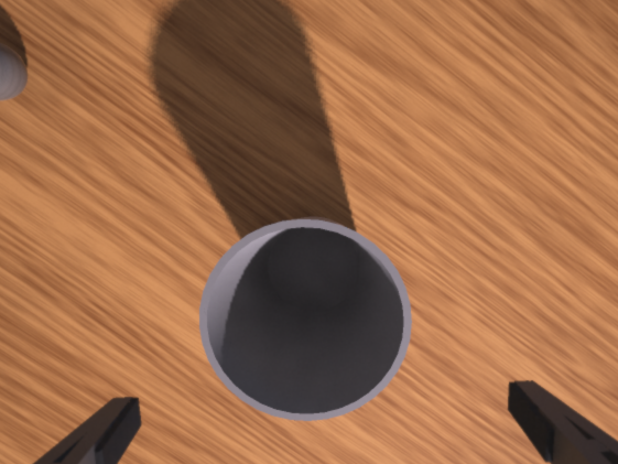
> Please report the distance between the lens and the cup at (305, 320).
About 9.8 inches
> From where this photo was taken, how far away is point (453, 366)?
About 10.4 inches
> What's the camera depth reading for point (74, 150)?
About 9.9 inches
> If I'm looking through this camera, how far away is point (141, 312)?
About 10.5 inches
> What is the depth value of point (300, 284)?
About 10.1 inches
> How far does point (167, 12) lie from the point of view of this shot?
About 9.3 inches
